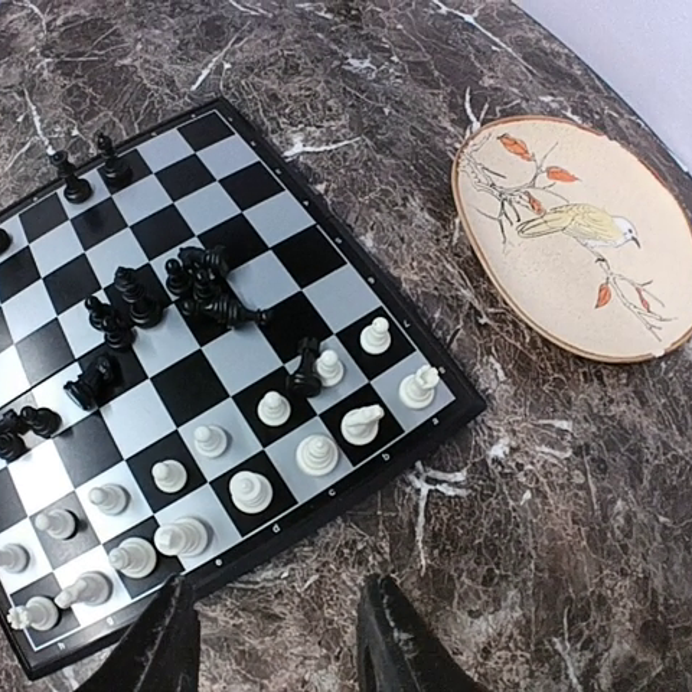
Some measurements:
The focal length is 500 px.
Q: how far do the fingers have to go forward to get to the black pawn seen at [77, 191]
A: ~0.250 m
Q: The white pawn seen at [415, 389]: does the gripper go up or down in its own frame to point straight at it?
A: Down
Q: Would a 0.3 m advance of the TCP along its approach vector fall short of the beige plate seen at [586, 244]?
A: No
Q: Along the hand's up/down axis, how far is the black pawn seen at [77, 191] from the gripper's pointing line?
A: Up 0.052 m
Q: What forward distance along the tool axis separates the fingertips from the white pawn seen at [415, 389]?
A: ~0.140 m
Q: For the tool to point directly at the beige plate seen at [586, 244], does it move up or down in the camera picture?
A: Up
